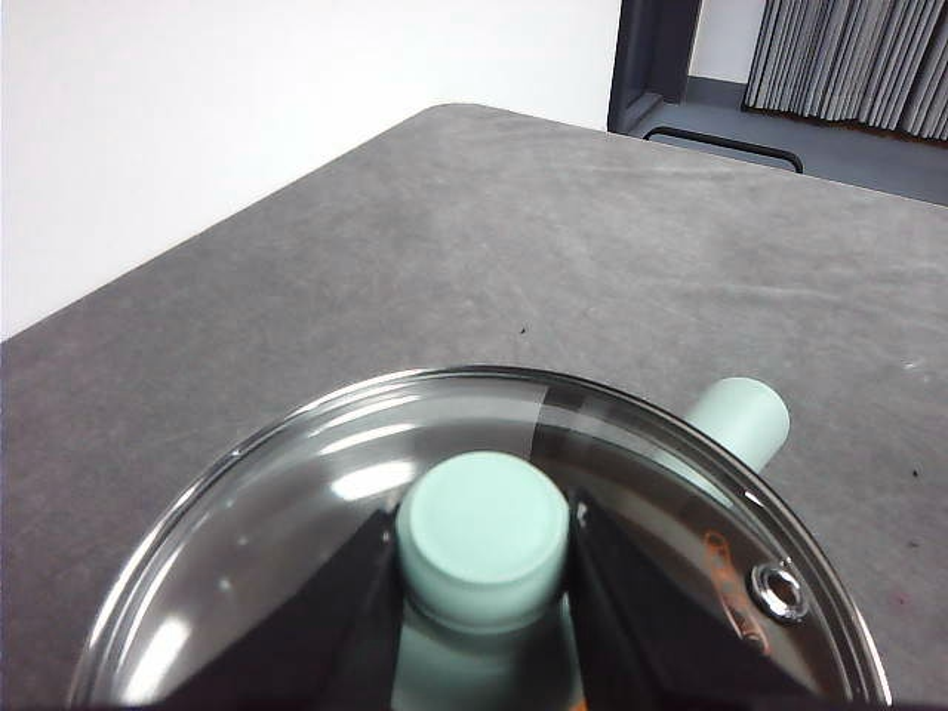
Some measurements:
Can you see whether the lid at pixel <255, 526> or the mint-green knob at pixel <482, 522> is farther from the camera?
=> The lid
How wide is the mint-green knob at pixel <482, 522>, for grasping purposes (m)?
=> Around 0.026 metres
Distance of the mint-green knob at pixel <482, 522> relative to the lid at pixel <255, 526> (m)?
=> Around 0.075 metres
